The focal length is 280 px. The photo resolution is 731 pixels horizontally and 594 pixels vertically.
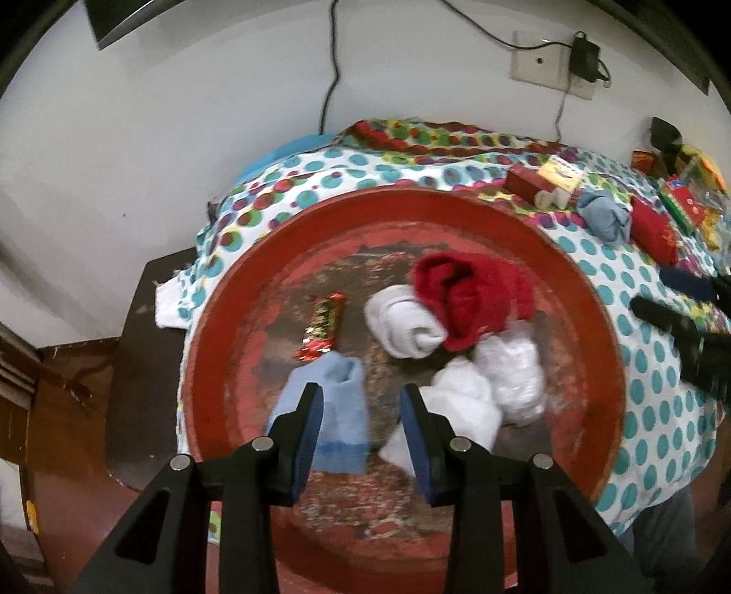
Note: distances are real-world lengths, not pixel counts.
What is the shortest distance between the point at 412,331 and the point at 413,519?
125 mm

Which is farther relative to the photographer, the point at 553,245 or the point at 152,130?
the point at 152,130

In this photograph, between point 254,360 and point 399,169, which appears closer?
point 254,360

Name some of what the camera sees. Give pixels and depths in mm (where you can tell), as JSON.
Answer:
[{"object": "candy bar", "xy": [325, 325], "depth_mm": 201}, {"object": "wooden floor", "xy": [69, 411]}, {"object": "socket", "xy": [548, 64]}, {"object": "red sock", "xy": [475, 293], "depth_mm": 146}, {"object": "light blue sock", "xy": [338, 407], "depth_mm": 153}, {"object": "big round red tray", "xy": [457, 206], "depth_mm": 238}]

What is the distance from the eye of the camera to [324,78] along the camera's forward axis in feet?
0.90

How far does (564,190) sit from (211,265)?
410 mm

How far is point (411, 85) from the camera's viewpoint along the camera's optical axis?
288mm

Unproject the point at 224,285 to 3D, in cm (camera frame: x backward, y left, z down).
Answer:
(-20.8, 11.0, -2.4)

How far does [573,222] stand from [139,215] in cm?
74.2

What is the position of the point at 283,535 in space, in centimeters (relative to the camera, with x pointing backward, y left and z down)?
(-14.0, 5.1, 14.7)

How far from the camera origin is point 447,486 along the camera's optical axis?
64 millimetres

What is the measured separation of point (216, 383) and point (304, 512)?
0.12 m

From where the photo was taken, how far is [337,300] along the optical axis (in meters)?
0.22

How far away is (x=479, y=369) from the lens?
16.0 cm

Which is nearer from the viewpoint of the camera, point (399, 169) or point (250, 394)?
point (250, 394)

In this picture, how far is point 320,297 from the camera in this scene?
0.24 m

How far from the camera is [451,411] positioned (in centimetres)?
13.7

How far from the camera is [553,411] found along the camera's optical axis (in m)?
0.17
